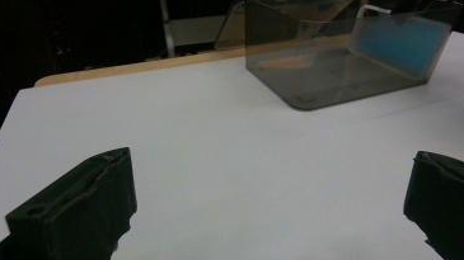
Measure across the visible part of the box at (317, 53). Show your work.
True span ~ 25.4 cm
Endpoints: (245, 53), (440, 53)
Apparent span = 440 - 245 = 195 px
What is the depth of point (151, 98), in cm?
34.5
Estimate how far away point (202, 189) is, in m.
0.222
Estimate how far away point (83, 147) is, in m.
0.266
